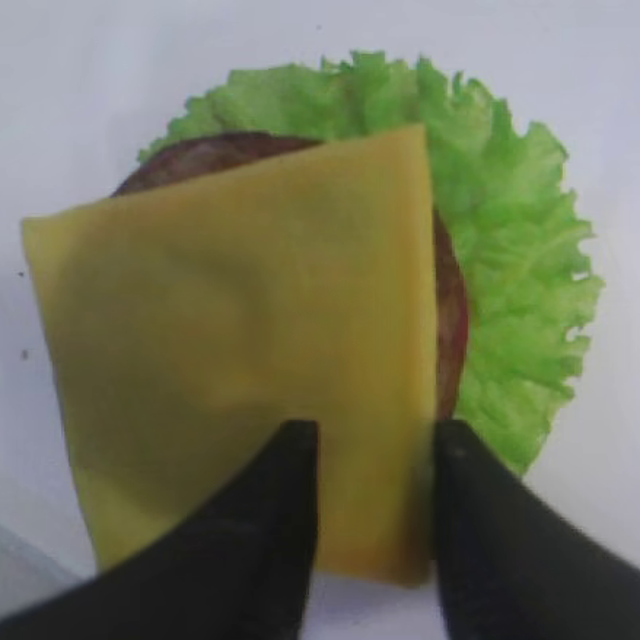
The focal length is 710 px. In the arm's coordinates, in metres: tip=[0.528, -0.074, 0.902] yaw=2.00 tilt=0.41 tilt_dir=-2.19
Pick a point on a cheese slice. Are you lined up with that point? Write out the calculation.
Cheese slice: pixel (219, 306)
Where the gripper would land: (374, 473)
Offset right in the image ≈ -0.029 m
Offset up in the image ≈ 0.029 m
Image right, in the arm's axes = (cos(yaw), sin(yaw)) = (cos(2.00), sin(2.00)) = (-0.416, 0.909)
Image up, in the arm's axes = (-sin(yaw), cos(yaw)) = (-0.909, -0.416)
Move = offset right * image right + offset up * image up = -0.029 * (-0.416, 0.909) + 0.029 * (-0.909, -0.416) = (-0.014, -0.038) m
Target = tip + move = (0.528, -0.074) + (-0.014, -0.038) = (0.514, -0.112) m
Length of the move = sqrt((-0.014)^2 + (-0.038)^2) = 0.040 m
Lined up (within 0.02 m)? 0.040 >= 0.02, so no
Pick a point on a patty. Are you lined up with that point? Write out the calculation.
Patty: pixel (180, 161)
Where the gripper would land: (374, 473)
Offset right in the image ≈ -0.046 m
Offset up in the image ≈ 0.060 m
Image right, in the arm's axes = (cos(yaw), sin(yaw)) = (cos(2.00), sin(2.00)) = (-0.416, 0.909)
Image up, in the arm's axes = (-sin(yaw), cos(yaw)) = (-0.909, -0.416)
Move = offset right * image right + offset up * image up = -0.046 * (-0.416, 0.909) + 0.060 * (-0.909, -0.416) = (-0.035, -0.067) m
Target = tip + move = (0.528, -0.074) + (-0.035, -0.067) = (0.493, -0.141) m
Length of the move = sqrt((-0.035)^2 + (-0.067)^2) = 0.076 m
Lined up (within 0.02 m)? 0.076 >= 0.02, so no
